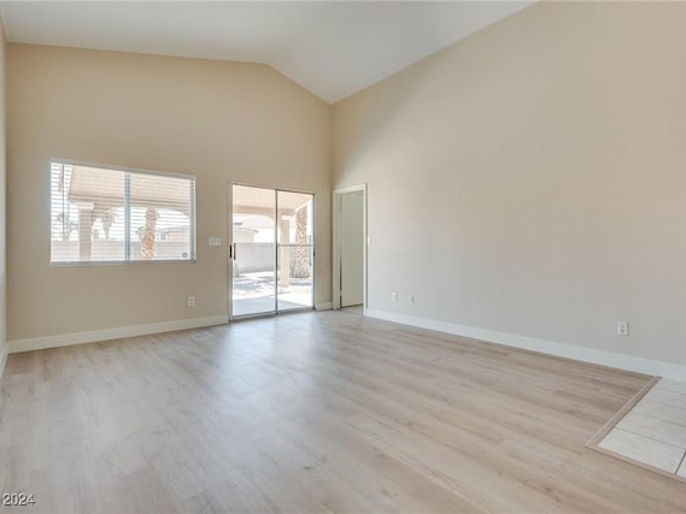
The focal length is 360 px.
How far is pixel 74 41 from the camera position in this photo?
4095 mm

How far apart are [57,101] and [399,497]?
515 centimetres

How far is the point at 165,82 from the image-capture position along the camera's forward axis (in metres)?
4.84

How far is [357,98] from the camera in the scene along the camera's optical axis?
6.13 meters

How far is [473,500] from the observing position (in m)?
1.59

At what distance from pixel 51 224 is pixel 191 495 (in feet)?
12.8

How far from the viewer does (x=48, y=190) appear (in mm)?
4103

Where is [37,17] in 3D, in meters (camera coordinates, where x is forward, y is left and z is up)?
(3.60, 2.99, 2.36)

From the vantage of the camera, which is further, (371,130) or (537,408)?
(371,130)

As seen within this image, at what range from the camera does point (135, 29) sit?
161 inches

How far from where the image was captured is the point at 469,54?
4.46 meters

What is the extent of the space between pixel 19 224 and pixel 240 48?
11.2 ft

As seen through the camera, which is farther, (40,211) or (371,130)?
(371,130)

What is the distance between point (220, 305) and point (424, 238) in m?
3.15

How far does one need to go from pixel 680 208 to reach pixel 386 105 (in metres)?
3.94

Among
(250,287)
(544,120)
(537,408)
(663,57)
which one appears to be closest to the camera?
(537,408)

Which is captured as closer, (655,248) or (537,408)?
(537,408)

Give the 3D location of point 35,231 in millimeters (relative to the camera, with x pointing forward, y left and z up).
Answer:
(4029, 3369, 279)

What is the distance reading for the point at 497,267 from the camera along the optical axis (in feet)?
13.9

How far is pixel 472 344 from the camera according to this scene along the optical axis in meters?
4.16

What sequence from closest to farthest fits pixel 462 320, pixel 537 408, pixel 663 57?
pixel 537 408, pixel 663 57, pixel 462 320

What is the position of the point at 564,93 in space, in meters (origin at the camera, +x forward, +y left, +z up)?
(3.62, -2.28, 1.68)

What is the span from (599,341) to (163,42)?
234 inches
